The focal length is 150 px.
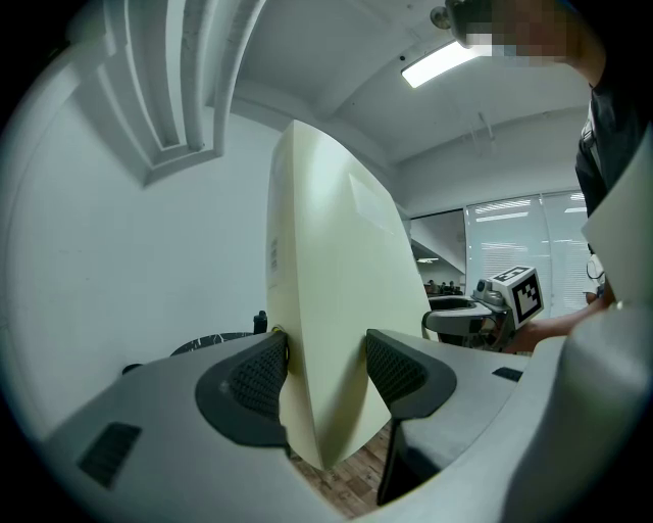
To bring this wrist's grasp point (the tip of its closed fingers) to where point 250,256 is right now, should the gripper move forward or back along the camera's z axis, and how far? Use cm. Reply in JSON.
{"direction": "forward", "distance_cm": 111.1}

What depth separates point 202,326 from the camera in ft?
3.134

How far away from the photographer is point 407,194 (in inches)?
106.37

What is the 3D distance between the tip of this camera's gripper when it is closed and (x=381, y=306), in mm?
40

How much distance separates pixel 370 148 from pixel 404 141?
2.331 feet

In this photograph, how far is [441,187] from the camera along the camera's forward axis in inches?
85.62

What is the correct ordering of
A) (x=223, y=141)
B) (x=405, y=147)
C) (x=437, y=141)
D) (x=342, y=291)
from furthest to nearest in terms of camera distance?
(x=405, y=147)
(x=437, y=141)
(x=223, y=141)
(x=342, y=291)

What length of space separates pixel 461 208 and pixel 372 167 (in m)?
1.634

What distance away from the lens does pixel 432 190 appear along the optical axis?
2.305m

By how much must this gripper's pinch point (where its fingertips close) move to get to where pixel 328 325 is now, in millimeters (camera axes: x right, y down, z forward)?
(-7, -12, -19)

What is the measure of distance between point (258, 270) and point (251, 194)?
0.678 metres

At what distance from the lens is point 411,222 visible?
2667 mm

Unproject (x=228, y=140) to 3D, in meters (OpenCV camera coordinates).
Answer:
(-0.938, -1.130, 1.114)

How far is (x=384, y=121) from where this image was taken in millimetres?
2039

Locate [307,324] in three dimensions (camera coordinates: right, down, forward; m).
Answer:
(-0.011, 0.038, 0.084)

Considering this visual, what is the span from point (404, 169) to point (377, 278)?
12.006 ft

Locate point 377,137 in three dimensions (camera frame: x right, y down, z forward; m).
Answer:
(0.974, -2.322, 2.435)

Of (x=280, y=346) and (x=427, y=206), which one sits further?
(x=427, y=206)

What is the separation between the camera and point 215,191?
1076 mm

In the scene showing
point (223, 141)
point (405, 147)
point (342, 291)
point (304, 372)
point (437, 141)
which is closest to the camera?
point (304, 372)

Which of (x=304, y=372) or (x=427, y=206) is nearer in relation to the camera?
(x=304, y=372)

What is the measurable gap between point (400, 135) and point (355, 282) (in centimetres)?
343.2

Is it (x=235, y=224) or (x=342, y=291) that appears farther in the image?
(x=235, y=224)

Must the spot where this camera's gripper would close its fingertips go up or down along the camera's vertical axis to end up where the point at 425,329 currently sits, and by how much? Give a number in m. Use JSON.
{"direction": "down", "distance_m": 0.027}

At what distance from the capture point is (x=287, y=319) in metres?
0.090

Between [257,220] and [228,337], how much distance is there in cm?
95.2

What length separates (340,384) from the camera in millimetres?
81
